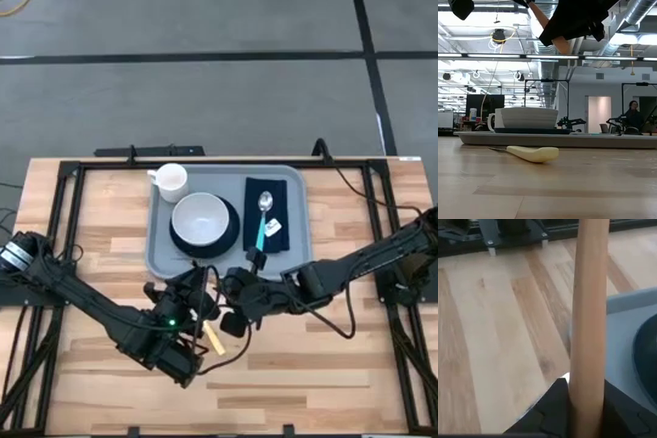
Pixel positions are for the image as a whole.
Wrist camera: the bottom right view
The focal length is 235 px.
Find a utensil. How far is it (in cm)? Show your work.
Position in the image: (589, 302)
Edge pixels: (570, 344), (605, 345)
Span in the image = sqrt((605 - 570)**2 + (345 - 344)**2) = 35 px
Actual span ~ 1.2 cm
Depth = focal length * actual span / span in the image = 235 * 1.2 / 35 = 8.1 cm
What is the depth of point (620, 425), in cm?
6.7
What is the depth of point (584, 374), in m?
0.081
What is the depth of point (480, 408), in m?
0.278
